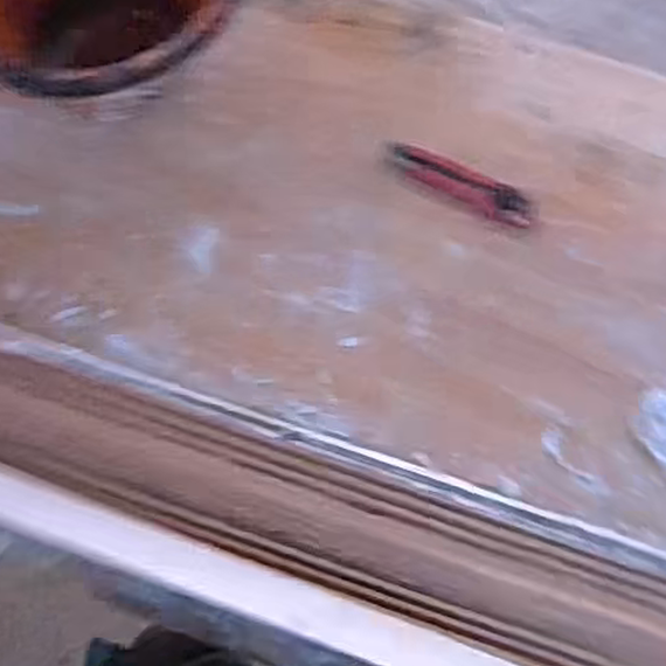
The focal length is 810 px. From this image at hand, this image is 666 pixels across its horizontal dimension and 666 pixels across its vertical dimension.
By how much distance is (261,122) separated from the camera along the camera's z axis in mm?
718

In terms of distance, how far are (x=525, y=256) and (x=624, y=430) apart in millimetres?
167

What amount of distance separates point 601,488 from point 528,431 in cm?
7.2

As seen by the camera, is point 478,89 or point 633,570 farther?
point 478,89

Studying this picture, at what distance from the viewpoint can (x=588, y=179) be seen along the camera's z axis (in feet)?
2.387

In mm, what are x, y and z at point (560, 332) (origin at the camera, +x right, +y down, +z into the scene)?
(193, -2, 723)

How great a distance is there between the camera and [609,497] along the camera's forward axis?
2.315 feet

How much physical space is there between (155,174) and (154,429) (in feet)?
0.742

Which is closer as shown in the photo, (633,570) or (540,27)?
(633,570)

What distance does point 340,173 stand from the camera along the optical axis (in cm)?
73.2

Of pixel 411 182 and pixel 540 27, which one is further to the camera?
pixel 540 27

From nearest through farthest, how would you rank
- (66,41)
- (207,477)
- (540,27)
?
(207,477)
(66,41)
(540,27)

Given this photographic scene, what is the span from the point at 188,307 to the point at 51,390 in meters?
0.140

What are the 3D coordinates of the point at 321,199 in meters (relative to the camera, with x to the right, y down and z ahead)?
(-0.011, -0.122, 0.730)

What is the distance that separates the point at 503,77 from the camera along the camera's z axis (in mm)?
755

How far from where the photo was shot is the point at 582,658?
2.070 feet

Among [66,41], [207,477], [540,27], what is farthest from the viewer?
[540,27]

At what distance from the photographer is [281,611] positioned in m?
0.525

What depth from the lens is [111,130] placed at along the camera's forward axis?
0.690 metres

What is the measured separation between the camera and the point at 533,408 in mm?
715

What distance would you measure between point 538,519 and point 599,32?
4.730 feet

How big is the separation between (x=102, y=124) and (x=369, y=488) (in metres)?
0.388

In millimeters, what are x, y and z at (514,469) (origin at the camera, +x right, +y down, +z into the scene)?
(149, 113, 707)
